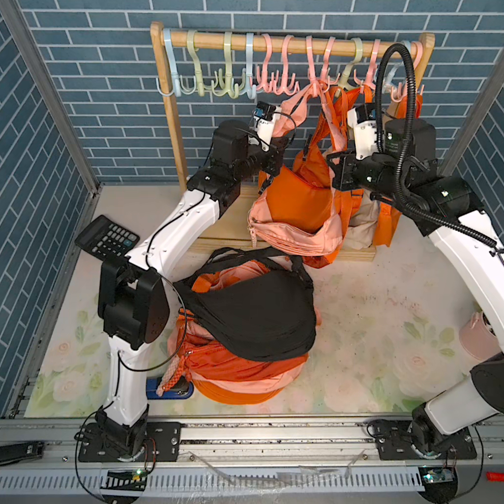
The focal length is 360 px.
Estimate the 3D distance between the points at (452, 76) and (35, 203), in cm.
115.8
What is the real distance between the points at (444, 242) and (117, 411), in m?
0.593
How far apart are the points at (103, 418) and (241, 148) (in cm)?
53.7
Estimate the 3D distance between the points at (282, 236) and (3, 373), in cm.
70.9
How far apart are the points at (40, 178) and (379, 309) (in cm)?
96.5
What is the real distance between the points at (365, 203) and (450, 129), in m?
0.430
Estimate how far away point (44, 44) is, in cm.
90.0
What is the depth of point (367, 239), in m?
0.953
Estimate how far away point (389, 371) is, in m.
0.851
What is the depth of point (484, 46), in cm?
91.5
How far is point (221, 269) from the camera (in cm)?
95.0
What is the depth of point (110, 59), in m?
0.930
